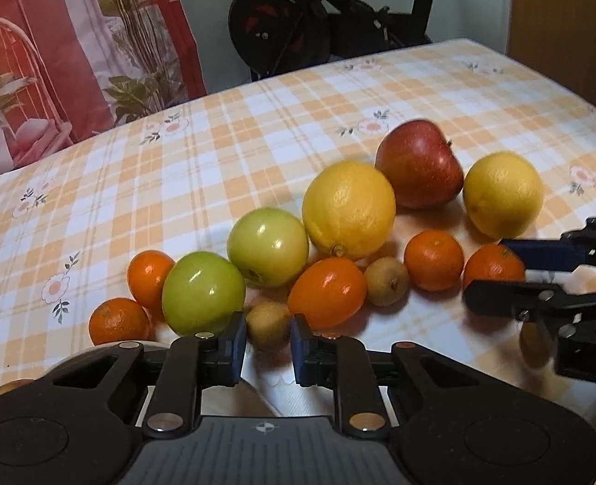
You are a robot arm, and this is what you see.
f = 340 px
Can you tell how much farther the camera is from pixel (417, 3) than from pixel (134, 379)? I need it in centimeters. Roughly is fine. Answer: 79
Looking at this photo, is pixel (483, 339) or pixel (310, 174) farther from where the picture was taken? Answer: pixel (310, 174)
Find the distance between pixel (250, 291) and the camera. I need it in centimeters. Roughly is fine. Answer: 21
